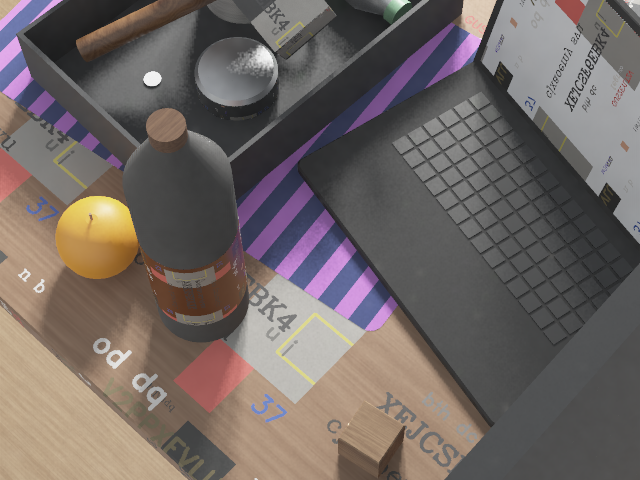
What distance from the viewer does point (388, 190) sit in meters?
1.318

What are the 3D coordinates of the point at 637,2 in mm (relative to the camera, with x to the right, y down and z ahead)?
(333, -249, 1403)

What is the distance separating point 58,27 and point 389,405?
516mm

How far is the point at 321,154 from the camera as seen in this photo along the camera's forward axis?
133.8cm

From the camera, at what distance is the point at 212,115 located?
54.01 inches

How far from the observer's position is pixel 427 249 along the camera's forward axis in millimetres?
1287

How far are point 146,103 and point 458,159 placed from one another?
32.6 cm

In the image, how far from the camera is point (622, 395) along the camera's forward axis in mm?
840

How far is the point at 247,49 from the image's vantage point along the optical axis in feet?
4.484

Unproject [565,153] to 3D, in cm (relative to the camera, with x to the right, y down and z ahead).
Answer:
(24.2, -8.5, 131.9)

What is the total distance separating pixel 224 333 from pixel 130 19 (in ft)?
1.098

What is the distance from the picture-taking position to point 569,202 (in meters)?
1.308

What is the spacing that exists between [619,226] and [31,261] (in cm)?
57.1

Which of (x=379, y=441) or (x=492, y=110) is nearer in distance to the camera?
(x=379, y=441)

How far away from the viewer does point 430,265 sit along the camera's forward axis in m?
1.279

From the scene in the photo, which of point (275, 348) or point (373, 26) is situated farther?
point (373, 26)
